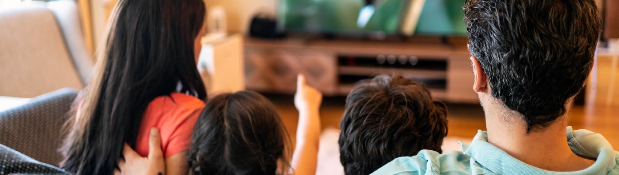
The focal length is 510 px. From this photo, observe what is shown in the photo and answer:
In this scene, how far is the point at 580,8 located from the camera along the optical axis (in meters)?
0.64

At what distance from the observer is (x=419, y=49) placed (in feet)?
10.8

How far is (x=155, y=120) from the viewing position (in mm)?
1144

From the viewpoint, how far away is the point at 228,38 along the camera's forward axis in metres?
3.30

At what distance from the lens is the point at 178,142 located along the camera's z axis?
1128 mm

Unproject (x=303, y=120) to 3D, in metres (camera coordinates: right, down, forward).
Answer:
(-0.02, 0.09, 1.42)

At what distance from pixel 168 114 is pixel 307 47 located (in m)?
2.33

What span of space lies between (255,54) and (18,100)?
2.09 m

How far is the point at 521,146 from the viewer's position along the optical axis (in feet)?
2.37

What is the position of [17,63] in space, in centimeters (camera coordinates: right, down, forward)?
(-106, -9, 188)

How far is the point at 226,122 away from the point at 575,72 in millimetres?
685

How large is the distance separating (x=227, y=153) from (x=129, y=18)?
0.37m

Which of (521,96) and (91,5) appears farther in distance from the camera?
(91,5)

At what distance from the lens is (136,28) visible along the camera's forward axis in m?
1.12

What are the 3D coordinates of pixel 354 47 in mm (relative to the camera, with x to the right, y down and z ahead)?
(294, -260, 3373)

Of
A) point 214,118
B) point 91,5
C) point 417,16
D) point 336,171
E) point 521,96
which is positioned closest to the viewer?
point 521,96

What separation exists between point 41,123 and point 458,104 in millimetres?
2730

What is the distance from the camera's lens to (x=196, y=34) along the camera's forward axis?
1.22m

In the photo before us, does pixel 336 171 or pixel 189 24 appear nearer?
pixel 189 24

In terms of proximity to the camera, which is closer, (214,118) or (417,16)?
(214,118)

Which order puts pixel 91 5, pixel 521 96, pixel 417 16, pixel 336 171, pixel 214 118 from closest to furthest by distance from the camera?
pixel 521 96
pixel 214 118
pixel 336 171
pixel 91 5
pixel 417 16

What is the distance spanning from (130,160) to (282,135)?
1.11ft

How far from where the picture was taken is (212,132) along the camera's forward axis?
1087mm
